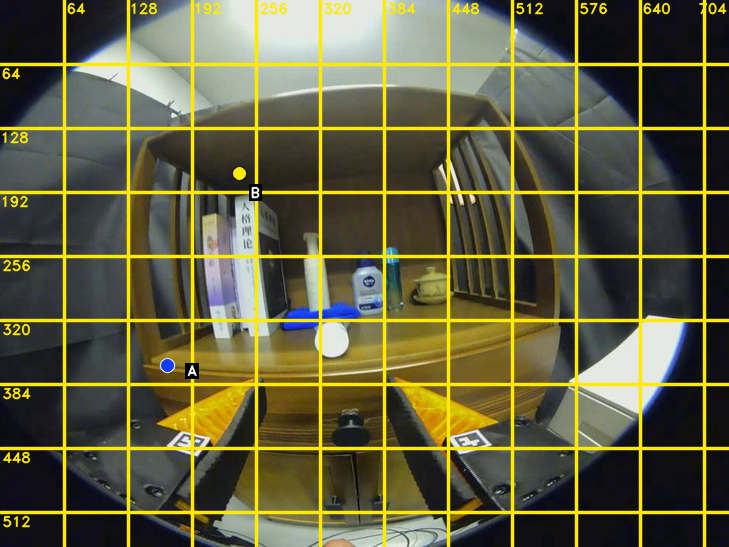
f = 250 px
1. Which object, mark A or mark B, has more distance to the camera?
mark B
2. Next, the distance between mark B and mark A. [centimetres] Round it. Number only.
44
